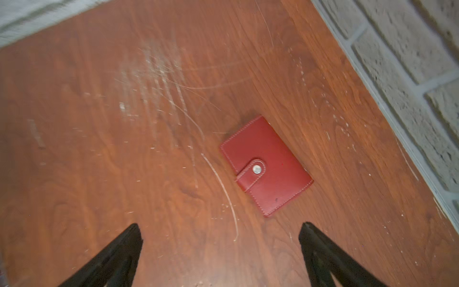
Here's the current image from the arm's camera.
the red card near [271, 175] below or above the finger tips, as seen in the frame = above
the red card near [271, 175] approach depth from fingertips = 4 in
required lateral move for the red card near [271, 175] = right
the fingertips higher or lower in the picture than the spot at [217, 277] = higher
